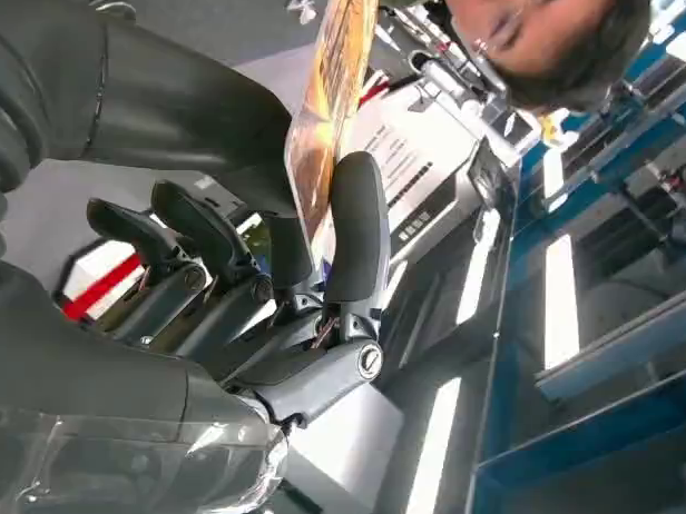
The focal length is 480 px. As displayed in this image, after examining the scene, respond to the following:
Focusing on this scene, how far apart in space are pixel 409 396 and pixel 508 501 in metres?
1.768

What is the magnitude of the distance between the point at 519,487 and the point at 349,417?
171.4 cm

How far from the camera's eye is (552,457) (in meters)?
2.156

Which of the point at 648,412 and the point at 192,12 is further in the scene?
the point at 192,12

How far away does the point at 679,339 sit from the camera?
2165 millimetres

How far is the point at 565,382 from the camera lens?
8.129ft

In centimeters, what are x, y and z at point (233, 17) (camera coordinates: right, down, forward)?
(-64.2, -140.7, 280.4)

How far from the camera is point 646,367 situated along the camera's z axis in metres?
2.268

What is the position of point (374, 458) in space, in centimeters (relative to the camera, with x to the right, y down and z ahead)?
(24.3, 154.6, 366.4)

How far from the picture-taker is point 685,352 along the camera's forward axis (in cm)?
215.7

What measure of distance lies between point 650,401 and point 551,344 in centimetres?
88.8

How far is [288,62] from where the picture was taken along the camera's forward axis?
13.348 feet

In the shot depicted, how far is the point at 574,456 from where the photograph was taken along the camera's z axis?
2.113 metres

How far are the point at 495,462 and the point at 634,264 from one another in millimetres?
1641

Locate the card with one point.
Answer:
(331, 94)

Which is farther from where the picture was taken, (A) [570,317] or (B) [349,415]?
(B) [349,415]

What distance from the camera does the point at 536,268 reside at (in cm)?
384.7
